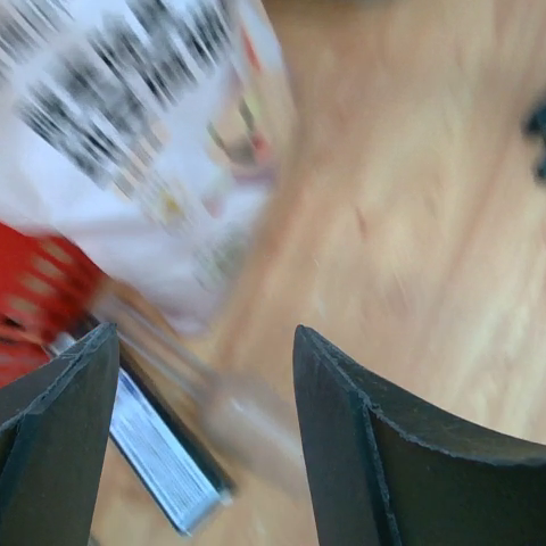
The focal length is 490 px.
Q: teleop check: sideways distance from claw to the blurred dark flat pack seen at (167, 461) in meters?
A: 0.028 m left.
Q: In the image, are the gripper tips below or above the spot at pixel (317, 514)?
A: Above.
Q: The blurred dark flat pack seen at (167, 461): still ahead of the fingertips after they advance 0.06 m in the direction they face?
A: No.
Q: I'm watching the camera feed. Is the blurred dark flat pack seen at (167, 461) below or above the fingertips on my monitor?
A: Below.
